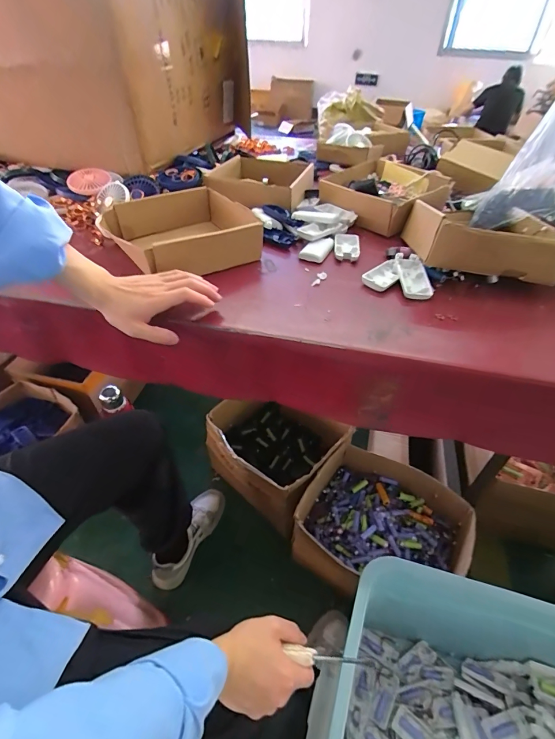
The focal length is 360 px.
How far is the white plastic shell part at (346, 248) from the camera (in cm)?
67.3
